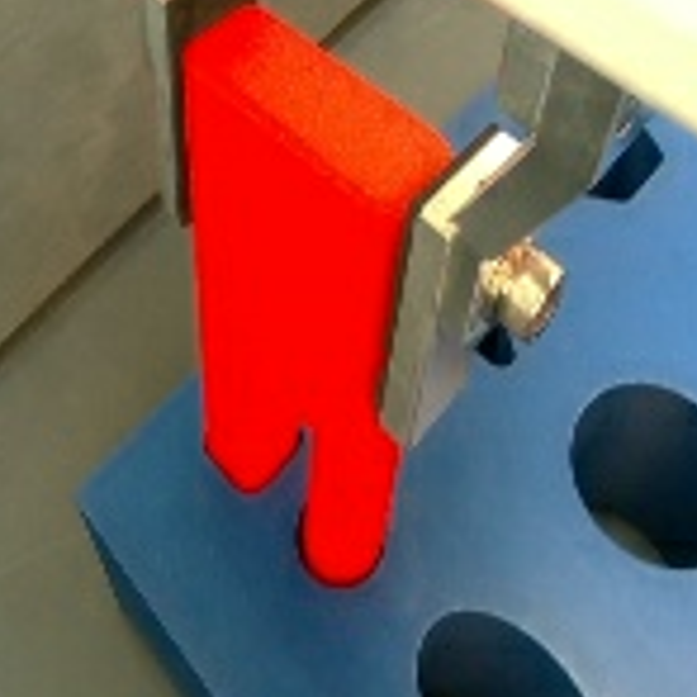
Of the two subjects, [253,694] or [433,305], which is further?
[253,694]

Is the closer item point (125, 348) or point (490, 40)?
point (125, 348)

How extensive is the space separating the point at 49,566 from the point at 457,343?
0.173 m

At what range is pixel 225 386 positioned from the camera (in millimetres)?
183

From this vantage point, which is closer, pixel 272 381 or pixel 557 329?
pixel 272 381

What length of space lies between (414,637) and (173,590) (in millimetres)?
61

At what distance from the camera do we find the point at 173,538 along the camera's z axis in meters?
0.190

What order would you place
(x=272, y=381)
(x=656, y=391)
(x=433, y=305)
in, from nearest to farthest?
1. (x=433, y=305)
2. (x=272, y=381)
3. (x=656, y=391)

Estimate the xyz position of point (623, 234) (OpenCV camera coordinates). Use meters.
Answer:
(0.084, -0.026, 0.243)

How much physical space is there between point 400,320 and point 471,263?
17 mm

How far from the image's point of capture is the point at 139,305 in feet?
0.984

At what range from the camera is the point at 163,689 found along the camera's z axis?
0.721 ft

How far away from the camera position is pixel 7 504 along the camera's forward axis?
252 mm

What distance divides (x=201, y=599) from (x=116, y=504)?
3.4 cm

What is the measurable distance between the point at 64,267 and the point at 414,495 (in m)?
0.179

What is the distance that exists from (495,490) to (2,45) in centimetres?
23.1

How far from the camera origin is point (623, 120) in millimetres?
102

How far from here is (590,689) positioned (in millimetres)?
170

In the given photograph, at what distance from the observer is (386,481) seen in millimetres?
166

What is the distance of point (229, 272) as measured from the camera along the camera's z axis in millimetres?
160

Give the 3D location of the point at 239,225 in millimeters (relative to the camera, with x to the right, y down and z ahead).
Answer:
(-22, -19, 150)

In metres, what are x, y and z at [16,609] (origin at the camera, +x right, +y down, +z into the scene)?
(-0.111, 0.065, 0.232)

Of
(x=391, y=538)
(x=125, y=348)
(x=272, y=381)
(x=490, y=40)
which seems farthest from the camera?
(x=490, y=40)
